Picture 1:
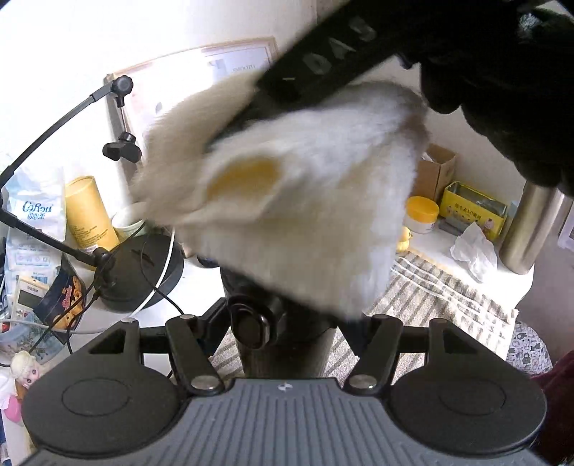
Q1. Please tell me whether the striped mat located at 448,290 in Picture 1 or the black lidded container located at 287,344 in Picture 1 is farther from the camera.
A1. the striped mat

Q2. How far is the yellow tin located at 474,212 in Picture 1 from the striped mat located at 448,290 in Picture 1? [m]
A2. 0.191 m

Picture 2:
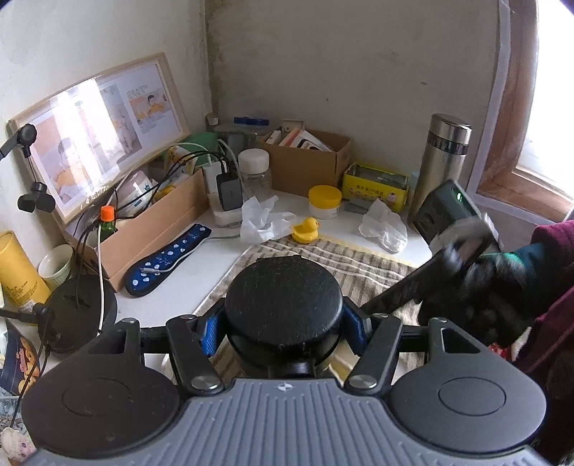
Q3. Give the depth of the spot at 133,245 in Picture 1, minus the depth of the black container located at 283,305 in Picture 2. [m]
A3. 0.306 m

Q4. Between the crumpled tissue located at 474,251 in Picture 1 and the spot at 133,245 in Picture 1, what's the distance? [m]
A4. 0.600 m

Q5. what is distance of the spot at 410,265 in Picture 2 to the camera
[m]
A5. 0.429 m

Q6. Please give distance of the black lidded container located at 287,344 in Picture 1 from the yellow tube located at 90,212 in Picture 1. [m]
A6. 0.418 m

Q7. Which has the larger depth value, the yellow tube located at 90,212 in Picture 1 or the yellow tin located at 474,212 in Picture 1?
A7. the yellow tin

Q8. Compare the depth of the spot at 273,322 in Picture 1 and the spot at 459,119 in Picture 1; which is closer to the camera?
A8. the spot at 273,322 in Picture 1

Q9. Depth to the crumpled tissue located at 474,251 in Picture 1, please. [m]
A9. 0.389 m

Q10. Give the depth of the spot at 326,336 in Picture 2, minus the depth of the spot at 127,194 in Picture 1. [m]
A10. -0.376 m

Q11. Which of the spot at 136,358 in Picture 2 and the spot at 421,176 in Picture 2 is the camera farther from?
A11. the spot at 421,176 in Picture 2

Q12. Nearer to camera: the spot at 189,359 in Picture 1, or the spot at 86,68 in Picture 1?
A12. the spot at 189,359 in Picture 1

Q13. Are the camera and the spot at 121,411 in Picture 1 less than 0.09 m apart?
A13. yes

